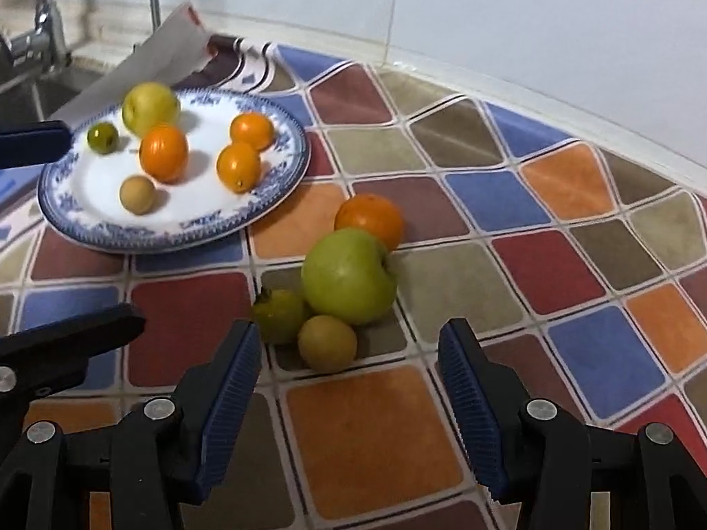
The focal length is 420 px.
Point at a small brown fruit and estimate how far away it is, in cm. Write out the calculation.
Position in the image: (326, 342)
Edge pixels: (297, 344), (357, 344)
Apparent span = 357 − 297 = 60 px
True span ≈ 2.8 cm
Depth = focal length × true span / apparent span = 420 × 2.8 / 60 = 19.6 cm
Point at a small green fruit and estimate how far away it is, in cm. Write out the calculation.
Position in the image: (278, 314)
Edge pixels: (254, 302), (300, 327)
Apparent span = √((300 − 254)² + (327 − 302)²) = 52 px
True span ≈ 2.5 cm
Depth = focal length × true span / apparent span = 420 × 2.5 / 52 = 20.2 cm
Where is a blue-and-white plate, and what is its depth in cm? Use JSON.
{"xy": [268, 191], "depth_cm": 27.9}
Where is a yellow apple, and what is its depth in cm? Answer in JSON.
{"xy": [150, 106], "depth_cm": 30.4}
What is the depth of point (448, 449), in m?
0.171
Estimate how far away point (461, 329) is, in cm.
10.8
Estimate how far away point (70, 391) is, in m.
0.166
